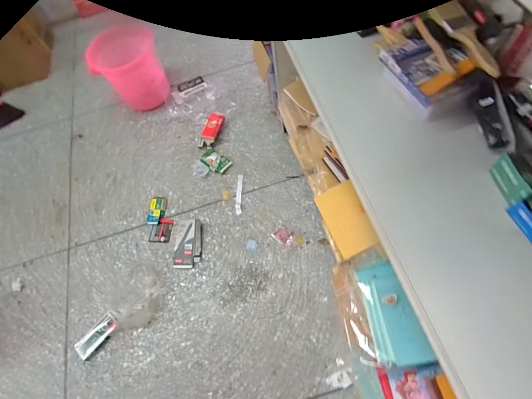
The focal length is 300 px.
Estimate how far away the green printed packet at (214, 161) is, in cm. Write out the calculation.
Endpoints: (203, 153), (227, 169)
Actual size ≈ 13.2 cm
Size in the image = √((227 − 203)² + (169 − 153)²) = 29 px
Distance from the camera = focal length × actual size ÷ size in the image = 300 × 13.2 ÷ 29 = 136.6 cm
